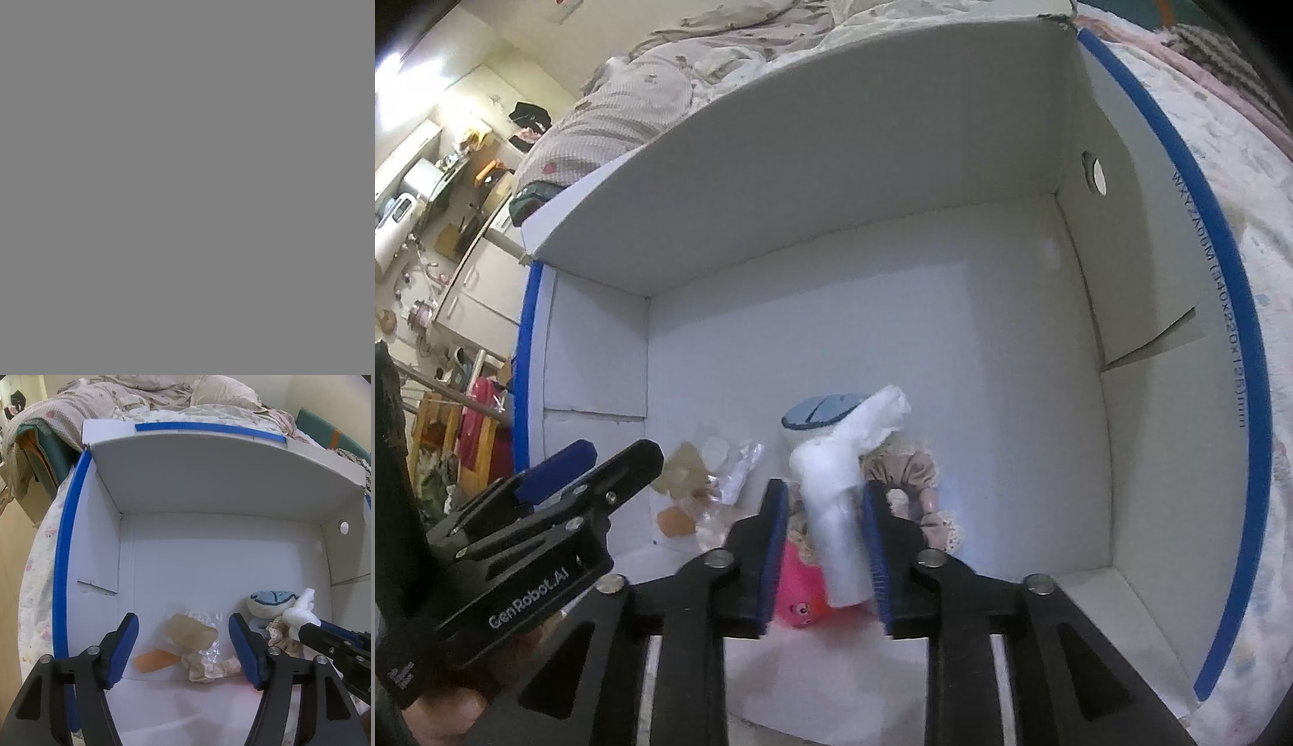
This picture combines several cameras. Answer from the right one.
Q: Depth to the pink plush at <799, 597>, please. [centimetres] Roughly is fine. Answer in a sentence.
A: The distance from the camera to the pink plush at <799, 597> is 13cm.
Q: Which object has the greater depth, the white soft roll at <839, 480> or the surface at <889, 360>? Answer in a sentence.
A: Between the surface at <889, 360> and the white soft roll at <839, 480>, the one that lies farther from the camera is the surface at <889, 360>.
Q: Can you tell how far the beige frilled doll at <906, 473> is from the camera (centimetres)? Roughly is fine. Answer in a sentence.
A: Seen from the camera, the beige frilled doll at <906, 473> lies at a depth of 14cm.
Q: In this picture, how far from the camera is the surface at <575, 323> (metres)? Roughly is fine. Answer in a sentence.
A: The distance from the camera to the surface at <575, 323> is 0.22m.
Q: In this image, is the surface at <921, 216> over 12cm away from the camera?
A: yes
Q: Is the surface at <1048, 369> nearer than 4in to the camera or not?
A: no
